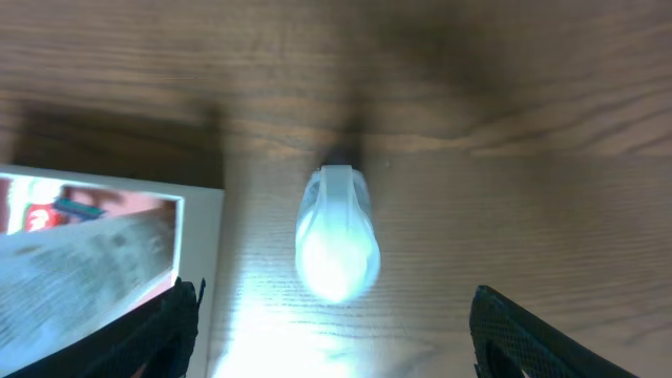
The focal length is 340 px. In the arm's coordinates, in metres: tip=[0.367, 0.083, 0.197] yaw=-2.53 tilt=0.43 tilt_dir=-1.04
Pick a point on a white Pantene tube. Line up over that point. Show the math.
White Pantene tube: pixel (80, 269)
Going straight down, the gripper lands at: (328, 256)
Error right in the image ~ -0.120 m
Error up in the image ~ -0.005 m
Image right, in the arm's axes = (cos(yaw), sin(yaw)) = (cos(-2.53), sin(-2.53)) = (-0.819, -0.574)
Image up, in the arm's axes = (-sin(yaw), cos(yaw)) = (0.574, -0.819)
Move = error right * image right + error up * image up = -0.120 * (-0.819, -0.574) + (-0.005) * (0.574, -0.819) = (0.095, 0.073) m
Goal = tip + move = (0.367, 0.083) + (0.095, 0.073) = (0.462, 0.156) m
Distance to move = sqrt(0.095**2 + 0.073**2) = 0.120 m
Already lined up (within 0.02 m)? 0.120 >= 0.02, so no
